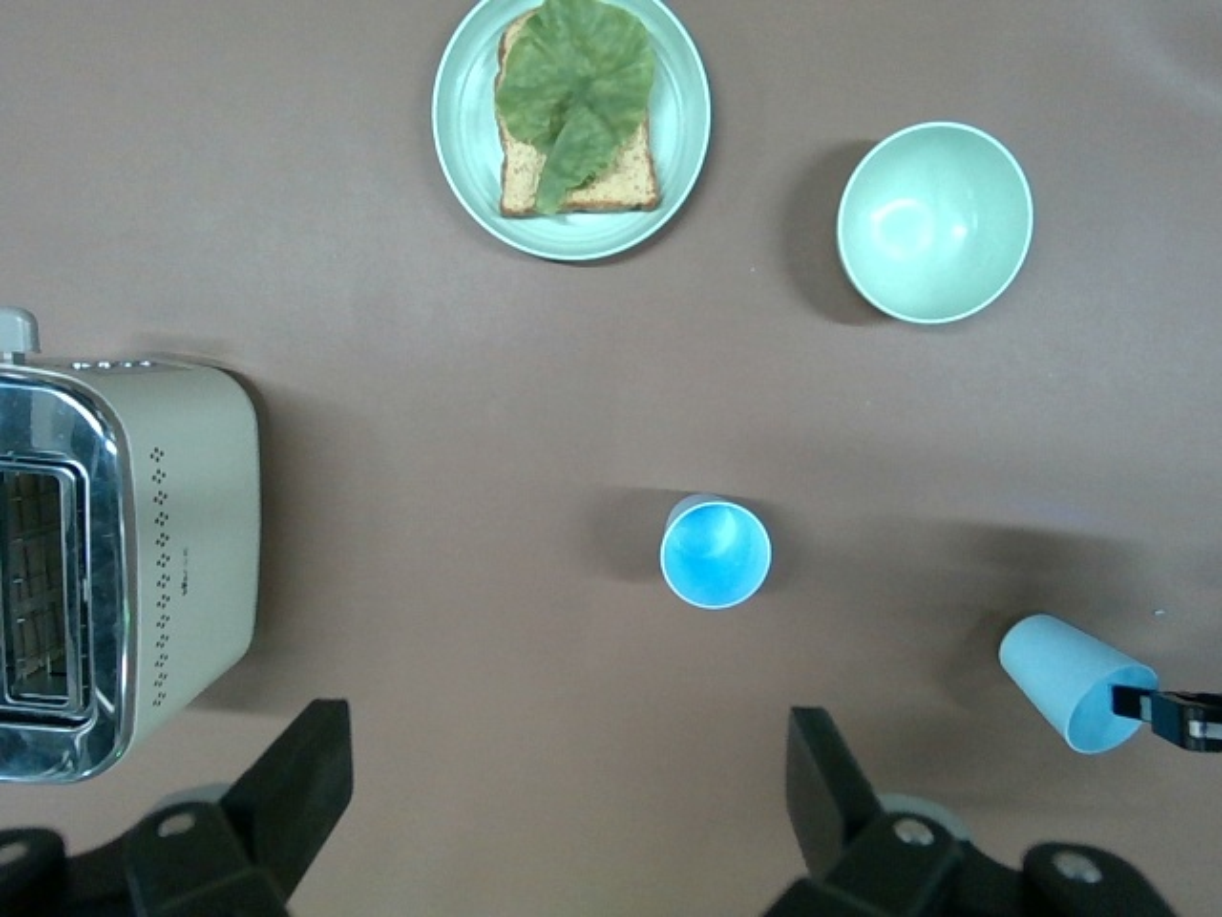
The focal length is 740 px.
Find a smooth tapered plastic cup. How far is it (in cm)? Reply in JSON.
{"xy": [1066, 669], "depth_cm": 51.0}
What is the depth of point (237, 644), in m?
0.572
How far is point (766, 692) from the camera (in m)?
0.622
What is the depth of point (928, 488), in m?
0.594
